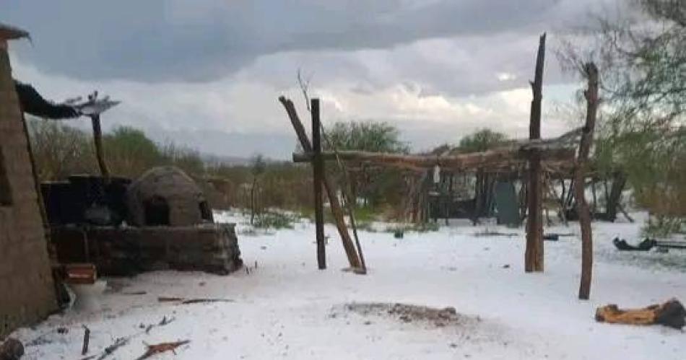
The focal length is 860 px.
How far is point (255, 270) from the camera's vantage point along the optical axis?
45.2ft

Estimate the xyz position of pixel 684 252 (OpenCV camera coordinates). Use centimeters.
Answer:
(705, 149, 1778)

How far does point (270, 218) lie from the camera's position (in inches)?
875

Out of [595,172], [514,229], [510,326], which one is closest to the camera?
[510,326]

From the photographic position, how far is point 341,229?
13508 millimetres

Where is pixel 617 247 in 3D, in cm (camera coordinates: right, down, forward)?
(581, 144, 1820)

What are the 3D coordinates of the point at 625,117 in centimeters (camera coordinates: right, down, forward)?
(453, -101, 1380)

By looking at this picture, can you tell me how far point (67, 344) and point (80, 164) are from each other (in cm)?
1363

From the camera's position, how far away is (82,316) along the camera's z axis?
980 cm

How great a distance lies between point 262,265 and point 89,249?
2848 millimetres

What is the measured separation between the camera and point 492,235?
20875 millimetres

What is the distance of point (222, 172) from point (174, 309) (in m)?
23.5

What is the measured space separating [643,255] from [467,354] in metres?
10.7

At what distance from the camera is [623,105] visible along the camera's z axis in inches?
547

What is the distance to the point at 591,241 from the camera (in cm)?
1121

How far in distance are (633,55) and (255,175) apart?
16.7 m

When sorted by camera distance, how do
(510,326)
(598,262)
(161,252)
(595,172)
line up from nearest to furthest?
(510,326)
(161,252)
(598,262)
(595,172)

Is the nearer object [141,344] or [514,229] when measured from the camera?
[141,344]

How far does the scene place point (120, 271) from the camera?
13125 mm

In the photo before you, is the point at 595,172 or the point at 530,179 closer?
the point at 530,179

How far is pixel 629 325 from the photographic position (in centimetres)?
920

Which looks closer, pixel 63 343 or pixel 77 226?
pixel 63 343

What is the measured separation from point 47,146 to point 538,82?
40.5 ft
